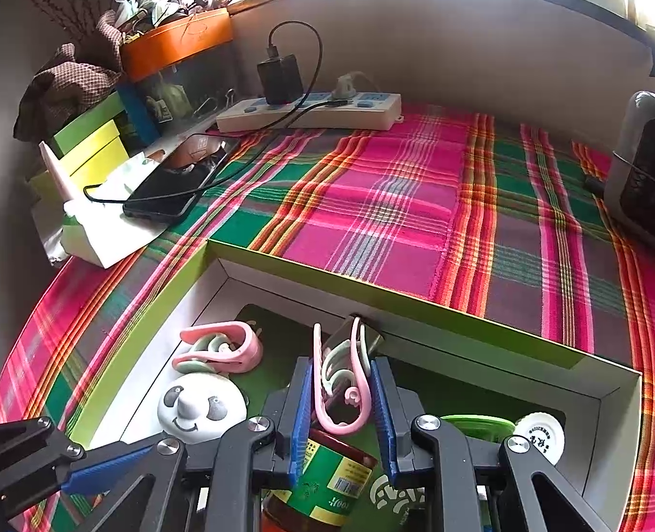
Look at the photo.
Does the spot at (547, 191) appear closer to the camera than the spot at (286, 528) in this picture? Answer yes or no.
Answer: no
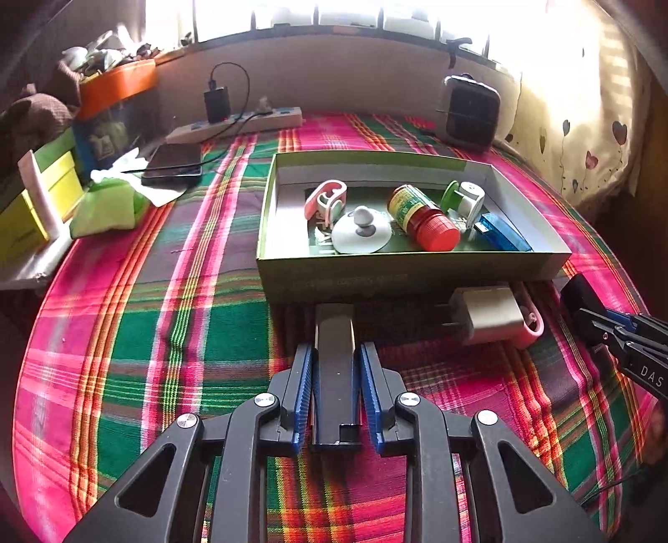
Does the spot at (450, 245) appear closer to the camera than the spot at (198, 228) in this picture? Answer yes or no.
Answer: yes
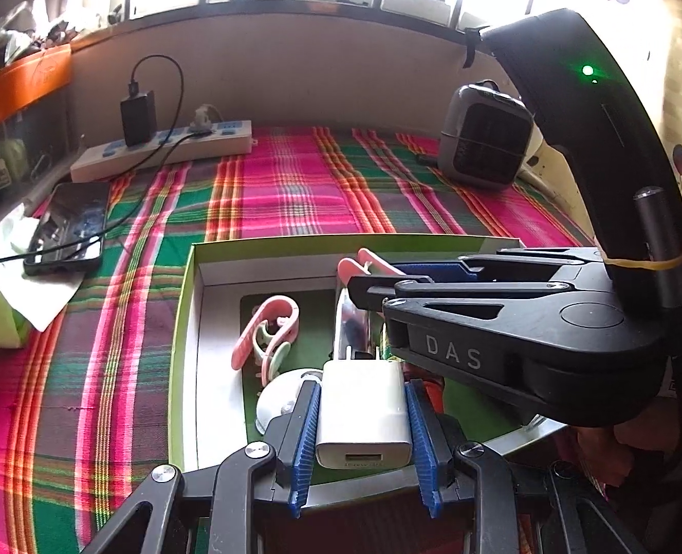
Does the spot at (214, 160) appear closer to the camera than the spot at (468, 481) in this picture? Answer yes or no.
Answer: no
